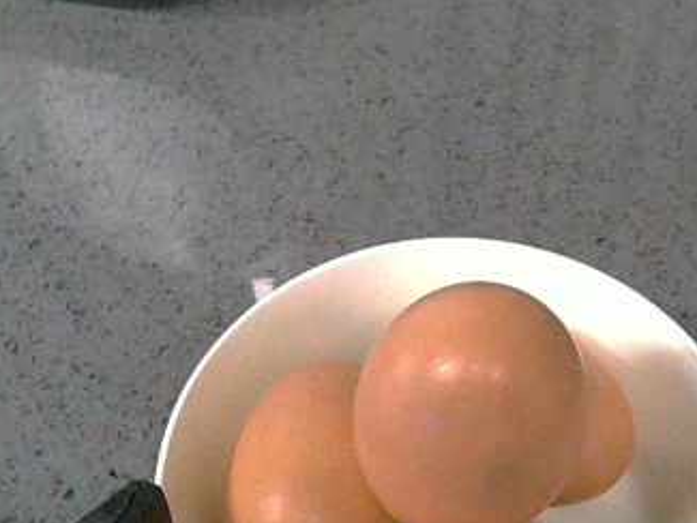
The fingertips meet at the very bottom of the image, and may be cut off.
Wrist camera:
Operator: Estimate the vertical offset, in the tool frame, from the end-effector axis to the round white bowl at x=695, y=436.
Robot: Down 4.2 cm.
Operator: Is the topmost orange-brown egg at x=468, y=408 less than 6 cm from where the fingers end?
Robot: Yep.
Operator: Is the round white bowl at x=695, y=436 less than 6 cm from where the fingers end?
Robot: Nope.
